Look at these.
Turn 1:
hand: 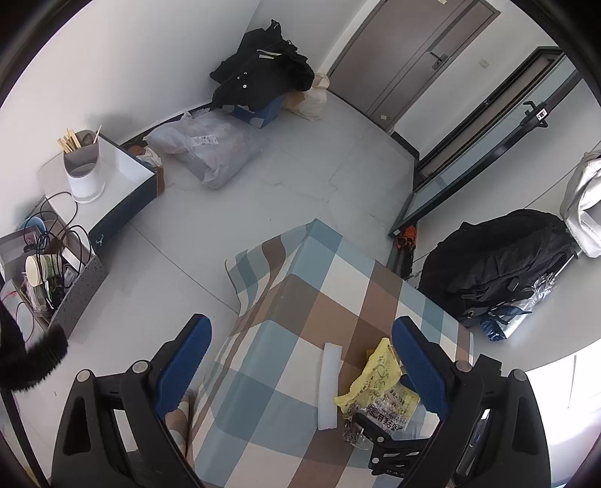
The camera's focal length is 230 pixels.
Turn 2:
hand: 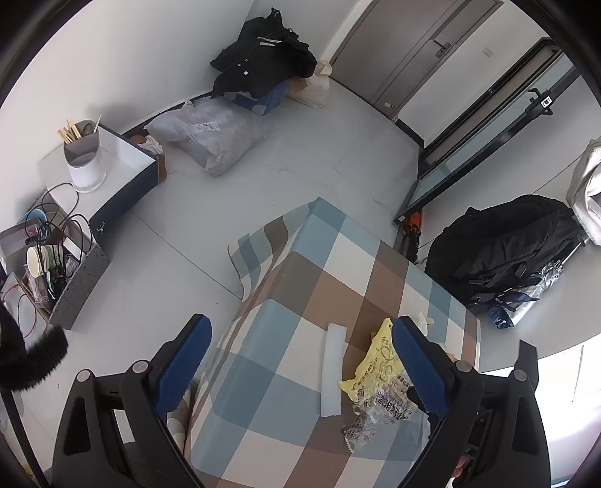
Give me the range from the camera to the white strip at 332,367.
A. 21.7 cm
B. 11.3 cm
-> A. 21.7 cm
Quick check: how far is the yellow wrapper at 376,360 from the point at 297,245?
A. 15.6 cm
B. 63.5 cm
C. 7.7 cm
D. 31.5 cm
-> A. 15.6 cm
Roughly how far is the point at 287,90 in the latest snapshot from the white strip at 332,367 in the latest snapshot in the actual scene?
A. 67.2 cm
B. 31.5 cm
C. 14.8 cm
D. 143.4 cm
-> D. 143.4 cm
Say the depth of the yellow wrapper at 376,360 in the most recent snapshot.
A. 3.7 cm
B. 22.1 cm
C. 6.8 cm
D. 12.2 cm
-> B. 22.1 cm
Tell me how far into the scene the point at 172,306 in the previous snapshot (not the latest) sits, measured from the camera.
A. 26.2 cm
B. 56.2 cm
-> B. 56.2 cm
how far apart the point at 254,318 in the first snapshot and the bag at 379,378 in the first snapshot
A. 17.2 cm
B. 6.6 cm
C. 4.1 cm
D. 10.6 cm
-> A. 17.2 cm
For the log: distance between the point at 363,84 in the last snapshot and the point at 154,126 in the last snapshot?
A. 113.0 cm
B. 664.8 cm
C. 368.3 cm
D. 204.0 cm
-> D. 204.0 cm
